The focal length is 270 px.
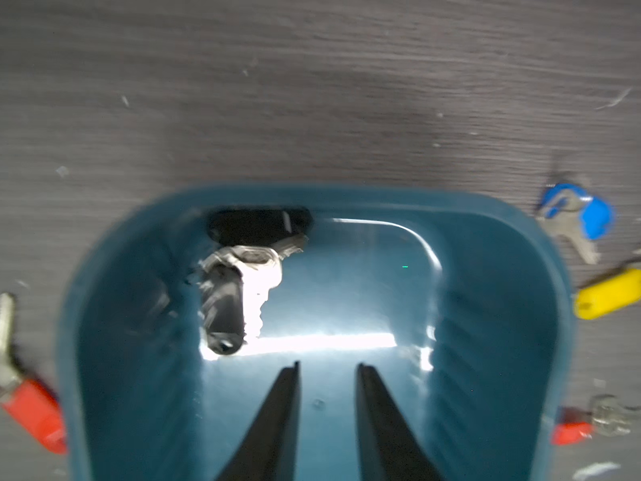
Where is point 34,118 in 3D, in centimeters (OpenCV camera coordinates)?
(-12.6, -5.1, 11.8)

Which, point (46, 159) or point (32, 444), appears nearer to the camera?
point (46, 159)

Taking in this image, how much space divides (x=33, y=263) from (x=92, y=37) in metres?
0.10

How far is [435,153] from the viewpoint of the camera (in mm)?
141

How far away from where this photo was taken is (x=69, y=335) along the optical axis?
7.3 cm

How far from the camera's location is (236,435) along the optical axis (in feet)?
0.52

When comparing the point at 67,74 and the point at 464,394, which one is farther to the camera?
the point at 464,394

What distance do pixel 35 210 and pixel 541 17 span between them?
0.26m

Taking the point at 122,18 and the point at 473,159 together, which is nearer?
the point at 122,18

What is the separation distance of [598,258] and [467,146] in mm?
114

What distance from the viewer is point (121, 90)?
0.12m

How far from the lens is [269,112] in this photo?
128 mm

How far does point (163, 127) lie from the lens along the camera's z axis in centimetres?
12.4

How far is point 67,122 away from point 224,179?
0.233 ft

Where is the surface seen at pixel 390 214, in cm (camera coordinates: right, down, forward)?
(3.6, -1.3, 13.7)

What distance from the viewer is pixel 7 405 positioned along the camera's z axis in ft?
0.46

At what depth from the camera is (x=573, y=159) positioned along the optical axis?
0.496 ft

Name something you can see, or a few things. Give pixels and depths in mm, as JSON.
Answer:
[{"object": "box", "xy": [514, 233], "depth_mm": 84}]
